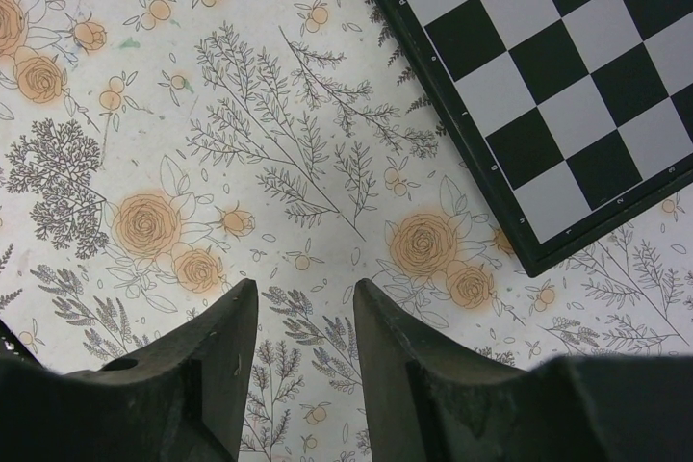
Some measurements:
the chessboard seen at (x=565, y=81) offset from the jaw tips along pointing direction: 13.8 centimeters
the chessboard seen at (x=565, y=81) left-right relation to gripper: right
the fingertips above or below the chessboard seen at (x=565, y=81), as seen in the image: below
